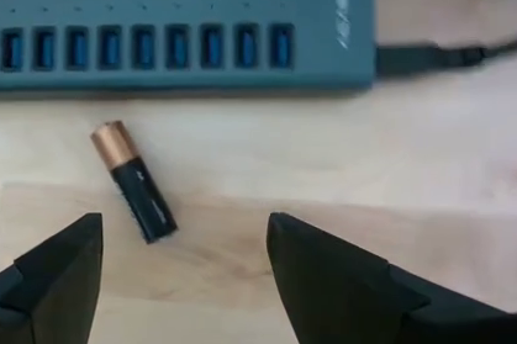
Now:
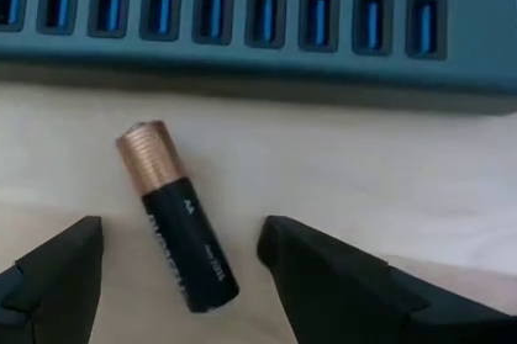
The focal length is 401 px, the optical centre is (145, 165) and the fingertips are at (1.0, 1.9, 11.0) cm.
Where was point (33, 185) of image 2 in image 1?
[41, 170]
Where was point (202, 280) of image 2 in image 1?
[152, 224]
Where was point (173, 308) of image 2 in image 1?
[135, 243]
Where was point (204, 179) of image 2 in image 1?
[153, 155]
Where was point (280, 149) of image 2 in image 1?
[203, 133]
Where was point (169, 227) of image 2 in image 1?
[128, 191]
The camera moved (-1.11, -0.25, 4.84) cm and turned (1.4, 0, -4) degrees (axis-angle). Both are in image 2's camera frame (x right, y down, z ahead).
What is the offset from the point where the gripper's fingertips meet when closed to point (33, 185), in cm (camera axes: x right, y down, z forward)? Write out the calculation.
In image 1: (41, 170)
Lens distortion: small, but the parallax is too slight for a reliable depth
Estimated depth ≈ 10.0 cm
Right of the camera = (x − centre x) × depth / focal length = (33 − 145) × 10.0 / 401 = -2.8 cm
Down from the camera = (y − centre y) × depth / focal length = (185 − 165) × 10.0 / 401 = 0.5 cm
From the fingertips = (right, down, depth) − fingertips = (-2.8, 0.5, 10.0) − (1.0, 1.9, 11.0) = (-3.8, -1.4, -1.0) cm
If I closed now, would that point be between the fingertips? maybe
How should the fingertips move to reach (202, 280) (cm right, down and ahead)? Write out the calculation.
In image 1: (152, 224)
Lens distortion: small
Corrected for the turn = (152, 224) rotated by (-1.4, 0, 4) degrees = (148, 234)
Shift in x = 148 − 202 = -54 px
Pixels from centre = 148 − 145 = 3 px
Depth = (focal length × move right − pixels from centre × move ahead) / shift = (401 × (-1.11) − 3 × 4.84) / (-54) = (-445.11 − 14.52) / (-54) = -459.63 / (-54) = 8.5 cm
Right of the camera = (x − centre x) × depth / focal length = (202 − 145) × 8.5 / 401 = 1.2 cm
Down from the camera = (y − centre y) × depth / focal length = (280 − 165) × 8.5 / 401 = 2.4 cm
From the fingertips = (right, down, depth) − fingertips = (1.2, 2.4, 8.5) − (1.0, 1.9, 11.0) = (0.2, 0.5, -2.5) cm
If I closed now, would that point be between the fingertips? yes
